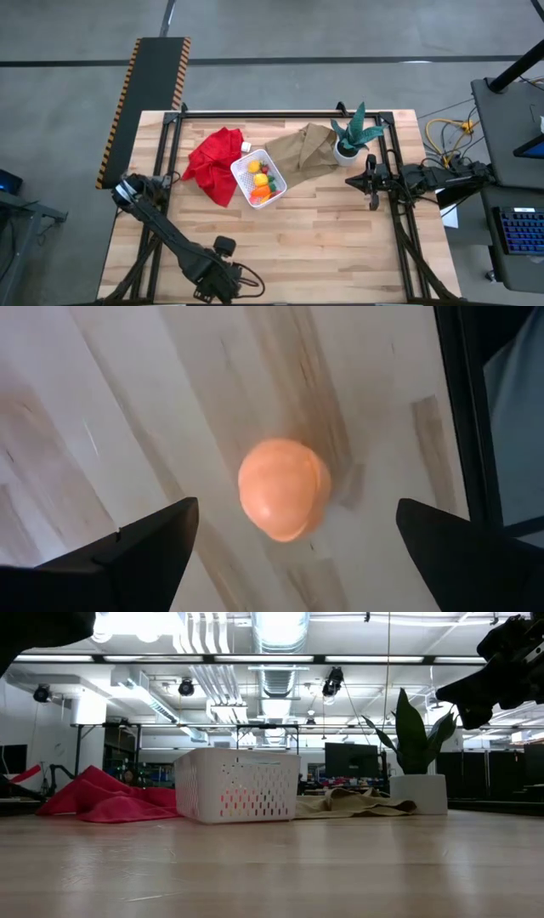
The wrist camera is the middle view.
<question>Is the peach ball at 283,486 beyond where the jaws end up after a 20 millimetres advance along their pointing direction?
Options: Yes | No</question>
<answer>Yes</answer>
